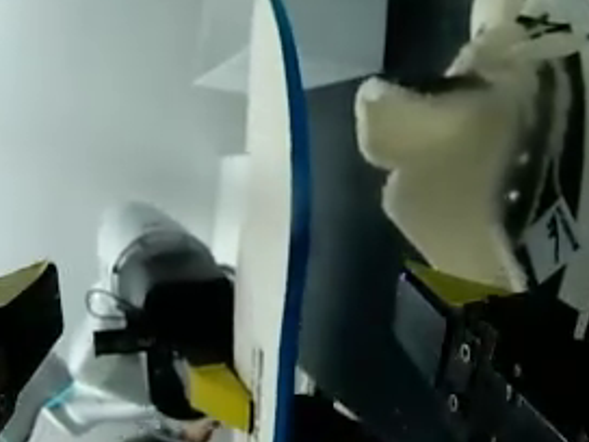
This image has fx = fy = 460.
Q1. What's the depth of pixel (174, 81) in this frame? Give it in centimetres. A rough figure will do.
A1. 157 centimetres

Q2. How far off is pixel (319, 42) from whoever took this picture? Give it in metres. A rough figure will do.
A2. 0.43 metres

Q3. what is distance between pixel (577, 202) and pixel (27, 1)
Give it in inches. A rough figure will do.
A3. 69 inches

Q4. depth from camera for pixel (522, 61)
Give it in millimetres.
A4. 200 millimetres

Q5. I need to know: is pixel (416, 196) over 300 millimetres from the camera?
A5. No

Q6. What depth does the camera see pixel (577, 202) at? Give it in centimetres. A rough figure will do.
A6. 21 centimetres

